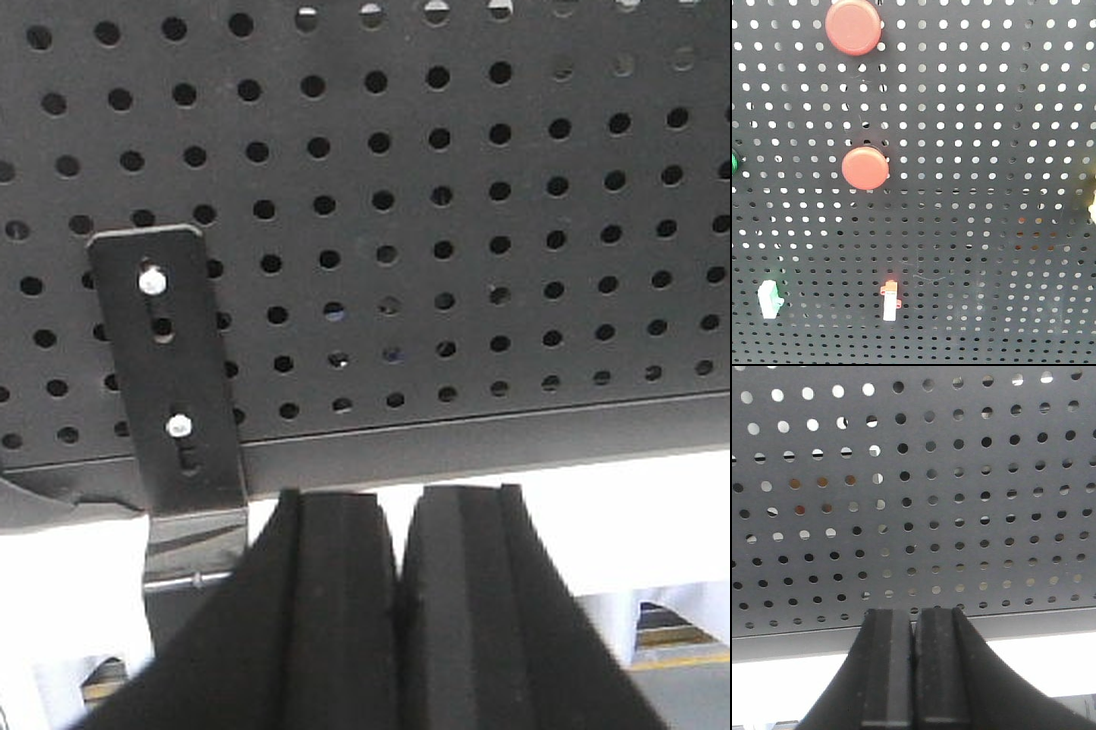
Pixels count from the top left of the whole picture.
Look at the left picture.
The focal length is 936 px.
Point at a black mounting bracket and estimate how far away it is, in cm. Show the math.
Location: (168, 374)
Opposite edges: (117, 381), (225, 360)
Size in the image = √((225 - 117)² + (381 - 360)²) = 110 px
True size ≈ 3.1 cm
Depth = focal length × true size / size in the image = 936 × 3.1 / 110 = 26.4 cm
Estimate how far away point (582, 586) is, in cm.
28.3
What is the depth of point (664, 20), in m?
0.238
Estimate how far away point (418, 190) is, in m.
0.250
